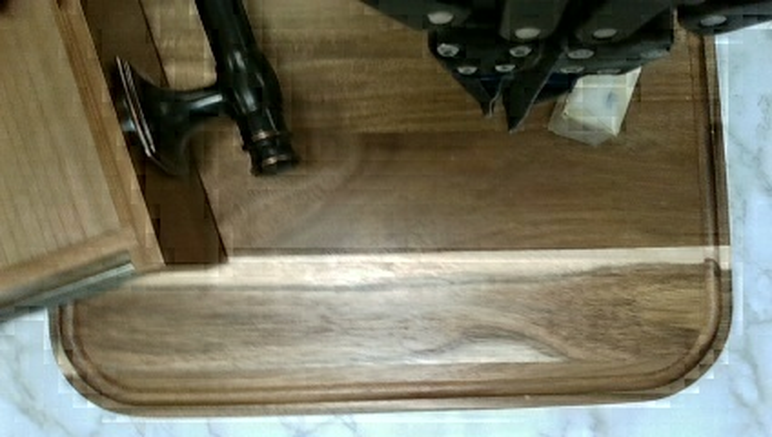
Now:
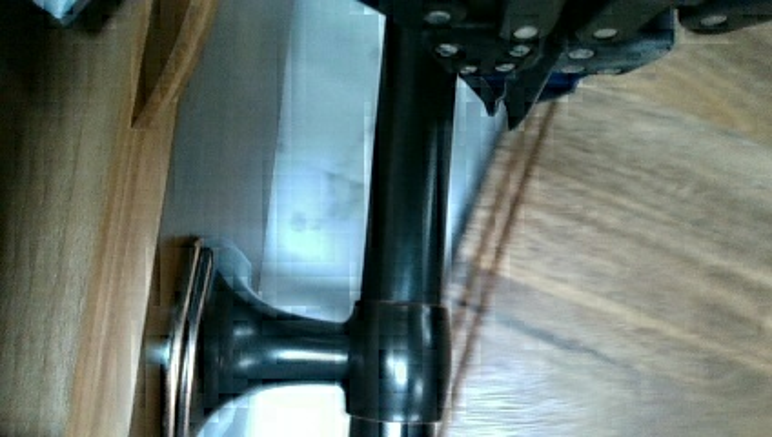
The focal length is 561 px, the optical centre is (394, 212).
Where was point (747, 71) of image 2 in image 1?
out of view
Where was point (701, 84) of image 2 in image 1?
out of view
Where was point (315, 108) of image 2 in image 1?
out of view
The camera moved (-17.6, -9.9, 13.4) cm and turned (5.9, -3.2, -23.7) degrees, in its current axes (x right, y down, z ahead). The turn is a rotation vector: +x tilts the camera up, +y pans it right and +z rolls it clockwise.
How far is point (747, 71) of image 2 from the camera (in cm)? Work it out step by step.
Same point in image 1: out of view, so can't triangulate
Depth by eye ≈ 22.4 cm
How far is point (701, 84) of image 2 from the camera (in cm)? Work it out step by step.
Same point in image 1: out of view, so can't triangulate
Depth by eye ≈ 22.2 cm
